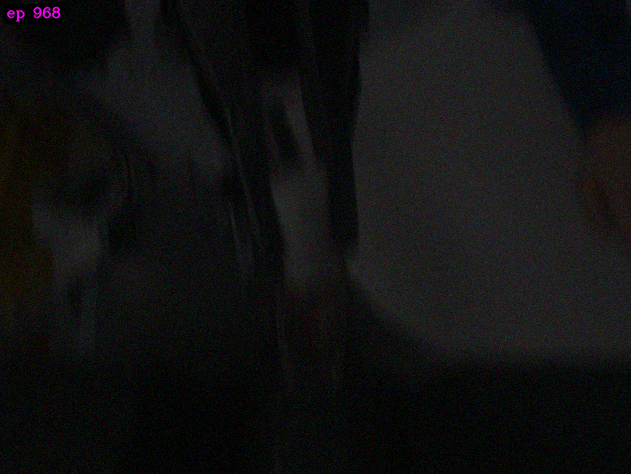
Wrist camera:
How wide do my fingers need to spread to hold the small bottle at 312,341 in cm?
1.9 cm, roughly.
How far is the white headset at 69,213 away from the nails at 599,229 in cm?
Just about 91.9 cm.
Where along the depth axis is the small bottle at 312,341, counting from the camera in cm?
Depth: 11.1 cm.
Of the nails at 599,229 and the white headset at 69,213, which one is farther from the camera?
The white headset, I'd say.
